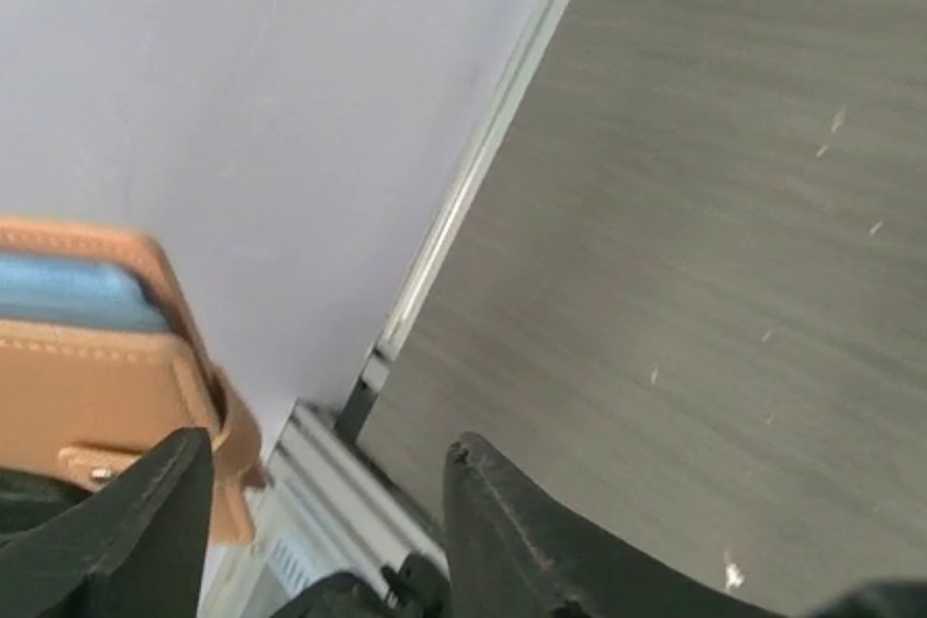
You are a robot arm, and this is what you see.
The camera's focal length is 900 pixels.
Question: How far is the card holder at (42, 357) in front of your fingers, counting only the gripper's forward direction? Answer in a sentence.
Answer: Moving straight along its axis, the tool tip reaches the level of the card holder at (42, 357) after 2 cm.

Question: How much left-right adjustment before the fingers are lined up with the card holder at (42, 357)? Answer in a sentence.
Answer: Lining my fingers up with the card holder at (42, 357) takes a sideways move of 5 cm to the left.

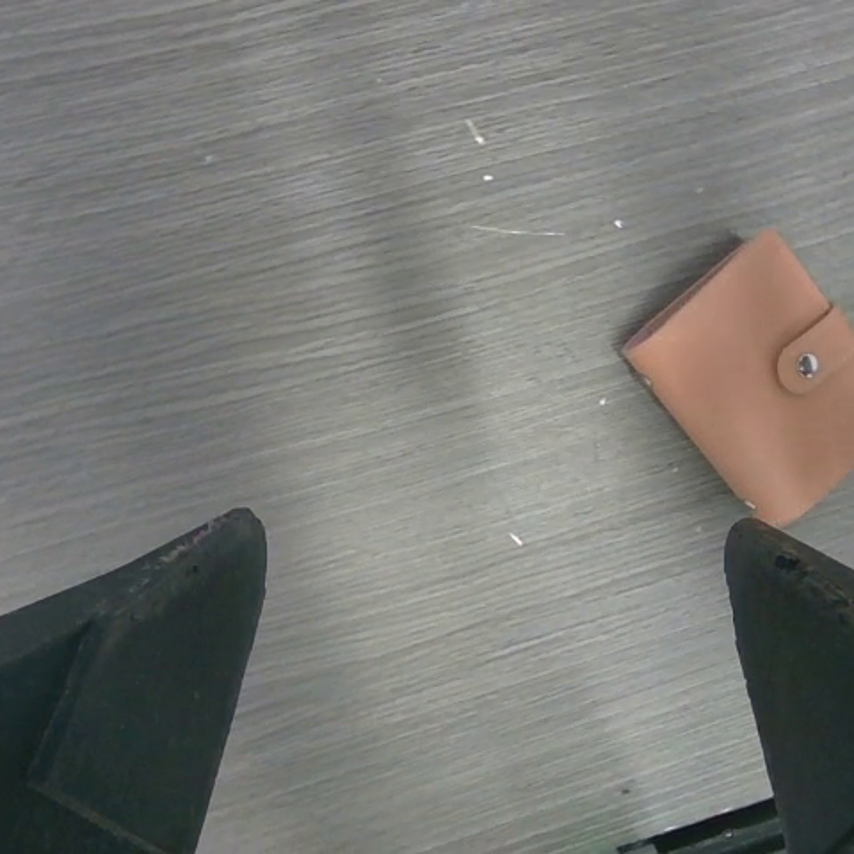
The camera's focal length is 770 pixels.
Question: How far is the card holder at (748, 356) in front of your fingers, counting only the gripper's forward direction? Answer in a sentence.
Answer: Moving straight along its axis, the tool tip reaches the level of the card holder at (748, 356) after 14 cm.

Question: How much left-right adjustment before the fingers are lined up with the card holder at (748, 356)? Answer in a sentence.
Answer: Lining my fingers up with the card holder at (748, 356) takes a sideways move of 10 cm to the right.

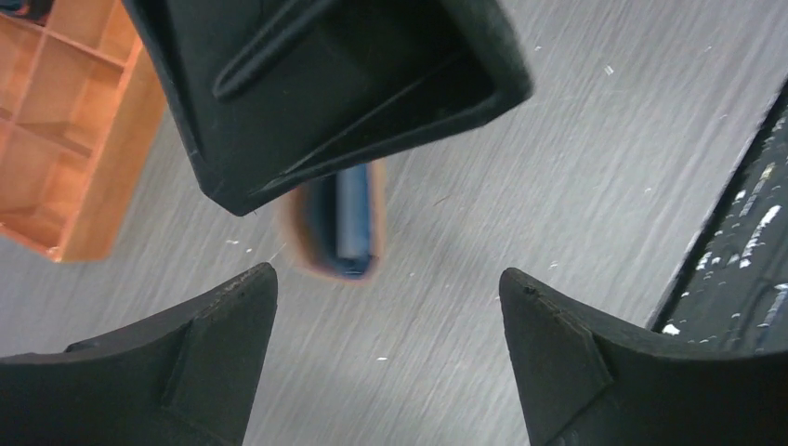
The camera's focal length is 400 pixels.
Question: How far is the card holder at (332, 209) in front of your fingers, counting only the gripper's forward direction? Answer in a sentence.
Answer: Moving straight along its axis, the tool tip reaches the level of the card holder at (332, 209) after 3 cm.

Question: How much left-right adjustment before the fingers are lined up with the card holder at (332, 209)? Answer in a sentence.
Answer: Lining my fingers up with the card holder at (332, 209) takes a sideways move of 2 cm to the left.

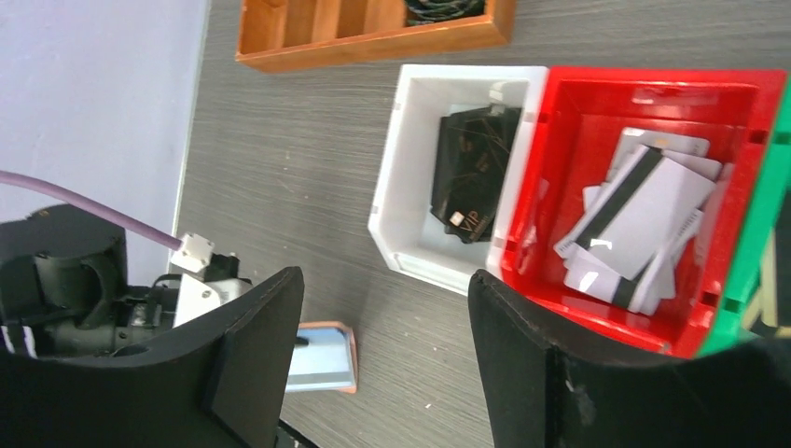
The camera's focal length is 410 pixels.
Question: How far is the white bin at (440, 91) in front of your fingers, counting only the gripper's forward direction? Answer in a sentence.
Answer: Moving straight along its axis, the tool tip reaches the level of the white bin at (440, 91) after 23 cm.

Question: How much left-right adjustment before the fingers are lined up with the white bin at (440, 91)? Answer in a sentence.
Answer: Lining my fingers up with the white bin at (440, 91) takes a sideways move of 5 cm to the right.

